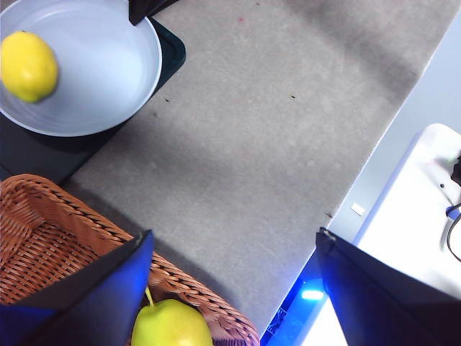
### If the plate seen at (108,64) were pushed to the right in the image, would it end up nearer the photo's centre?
yes

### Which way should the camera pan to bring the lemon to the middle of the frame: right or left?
left

